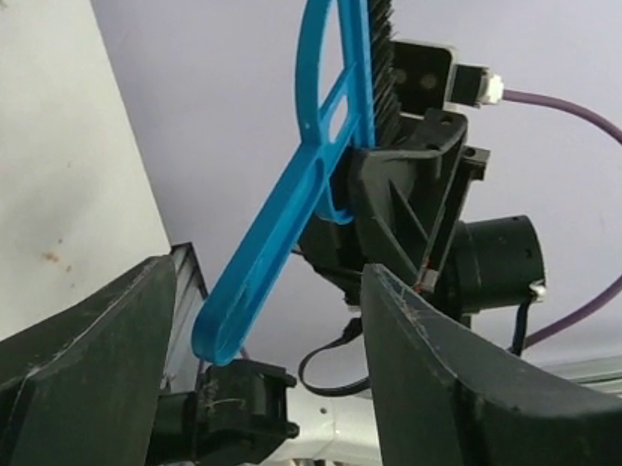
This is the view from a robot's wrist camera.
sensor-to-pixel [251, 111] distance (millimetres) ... 714
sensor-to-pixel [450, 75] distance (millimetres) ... 339
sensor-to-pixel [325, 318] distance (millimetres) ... 865
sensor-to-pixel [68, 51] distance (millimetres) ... 554
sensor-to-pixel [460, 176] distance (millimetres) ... 316
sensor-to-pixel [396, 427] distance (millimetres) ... 99
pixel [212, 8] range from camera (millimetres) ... 659
